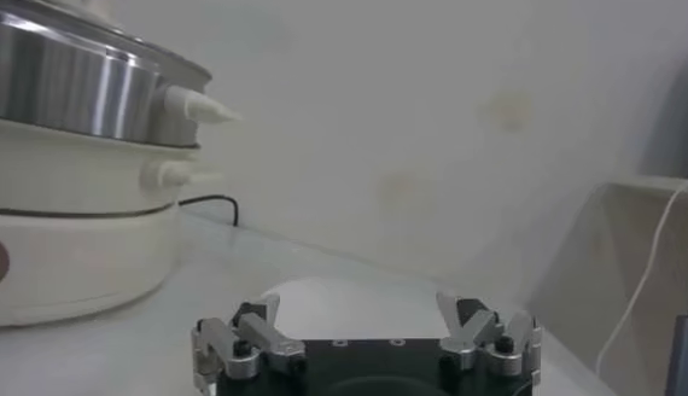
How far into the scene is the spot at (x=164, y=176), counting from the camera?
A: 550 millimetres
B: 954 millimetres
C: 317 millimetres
C
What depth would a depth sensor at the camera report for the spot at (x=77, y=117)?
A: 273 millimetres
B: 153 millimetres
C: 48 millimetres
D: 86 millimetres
A
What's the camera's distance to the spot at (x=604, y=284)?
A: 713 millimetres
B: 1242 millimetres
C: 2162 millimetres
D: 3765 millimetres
A
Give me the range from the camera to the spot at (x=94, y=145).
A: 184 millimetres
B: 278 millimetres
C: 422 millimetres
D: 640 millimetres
B
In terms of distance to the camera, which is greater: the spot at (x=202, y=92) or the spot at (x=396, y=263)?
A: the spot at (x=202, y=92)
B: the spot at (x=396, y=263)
B
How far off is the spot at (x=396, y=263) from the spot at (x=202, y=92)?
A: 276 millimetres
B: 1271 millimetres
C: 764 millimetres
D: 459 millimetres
D
